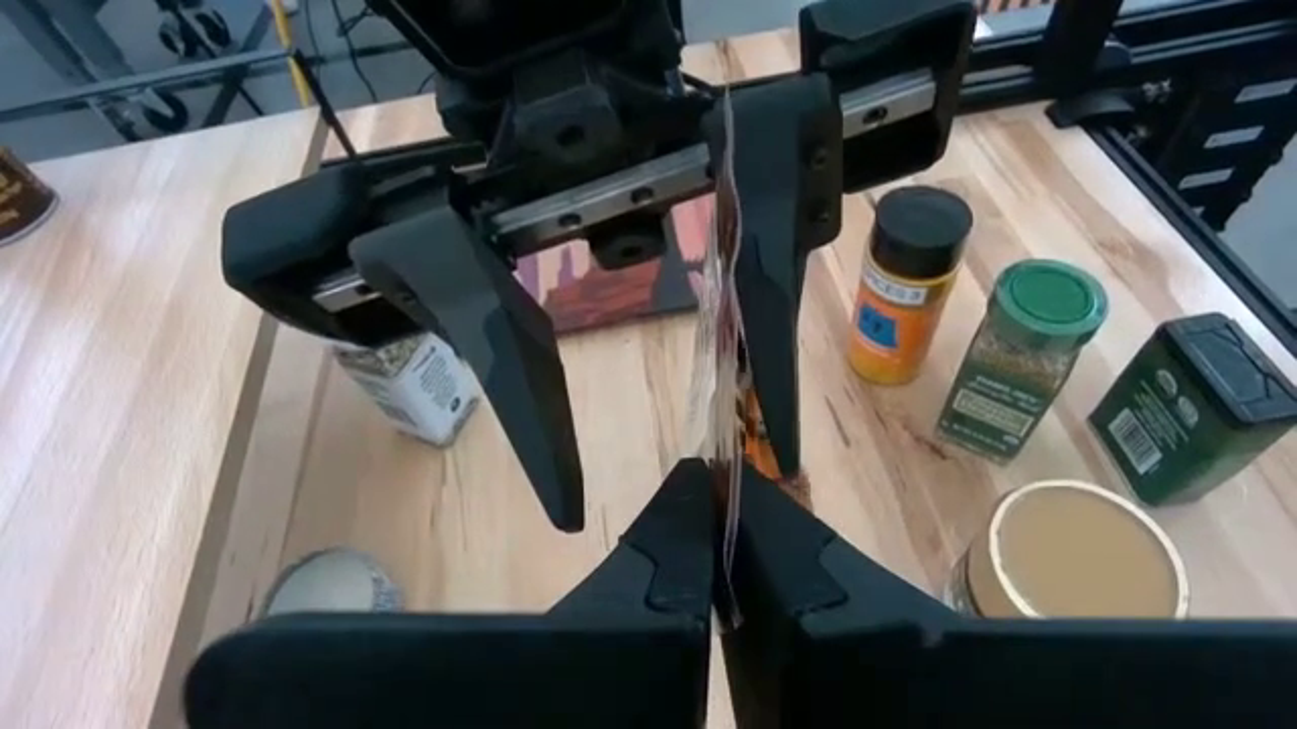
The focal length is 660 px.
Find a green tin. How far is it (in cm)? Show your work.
Position in the image: (1174, 406)
Opposite edges: (1120, 467), (1257, 350)
Size in the image = √((1257 - 1120)² + (467 - 350)²) = 180 px
Physical size ≈ 8.3 cm
Distance = focal length · physical size / size in the image = 660 · 8.3 / 180 = 30.4 cm
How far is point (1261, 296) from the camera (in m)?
0.39
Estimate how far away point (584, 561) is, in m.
0.34
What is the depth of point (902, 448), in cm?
36.1
